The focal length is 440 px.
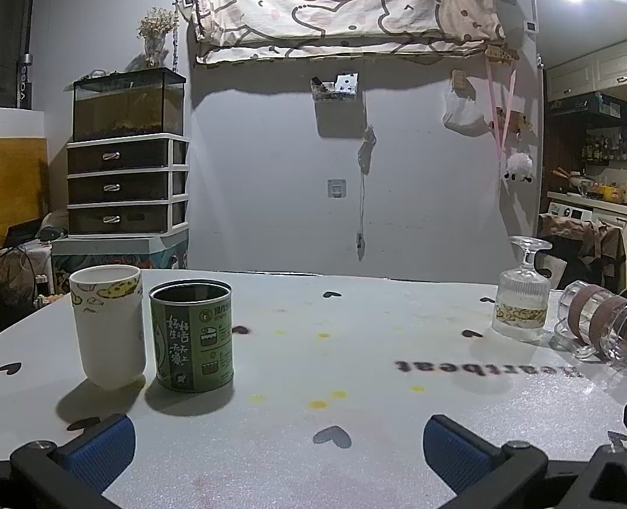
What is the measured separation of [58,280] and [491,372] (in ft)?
3.683

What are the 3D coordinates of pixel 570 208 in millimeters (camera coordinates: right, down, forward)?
(1834, -388, 2741)

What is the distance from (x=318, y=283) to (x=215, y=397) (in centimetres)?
37.7

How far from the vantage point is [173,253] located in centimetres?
122.5

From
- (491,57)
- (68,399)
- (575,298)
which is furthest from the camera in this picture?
(491,57)

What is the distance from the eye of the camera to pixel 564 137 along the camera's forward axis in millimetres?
3106

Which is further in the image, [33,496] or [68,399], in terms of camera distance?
[68,399]

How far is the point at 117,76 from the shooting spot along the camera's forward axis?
110.4cm

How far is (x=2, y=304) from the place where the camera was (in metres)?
0.808

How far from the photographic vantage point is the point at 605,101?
2398mm

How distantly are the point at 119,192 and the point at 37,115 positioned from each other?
55.2cm

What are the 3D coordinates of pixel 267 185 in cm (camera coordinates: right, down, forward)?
(-13.8, -21.4, 133.2)

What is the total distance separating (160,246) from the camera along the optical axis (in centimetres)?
112.7

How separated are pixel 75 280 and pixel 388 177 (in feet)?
3.582

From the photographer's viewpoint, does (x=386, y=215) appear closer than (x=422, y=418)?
No

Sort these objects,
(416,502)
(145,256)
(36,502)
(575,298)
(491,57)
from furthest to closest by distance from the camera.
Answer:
(491,57), (145,256), (575,298), (416,502), (36,502)

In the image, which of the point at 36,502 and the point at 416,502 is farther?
the point at 416,502

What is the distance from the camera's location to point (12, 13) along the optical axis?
43.63 inches

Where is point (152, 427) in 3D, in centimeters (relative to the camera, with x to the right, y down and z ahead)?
(-12.1, 12.8, 29.4)

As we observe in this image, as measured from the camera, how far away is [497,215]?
1298 mm

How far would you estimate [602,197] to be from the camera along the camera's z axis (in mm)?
2500

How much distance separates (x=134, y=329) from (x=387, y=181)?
1075mm

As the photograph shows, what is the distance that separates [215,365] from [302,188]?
1.016 metres
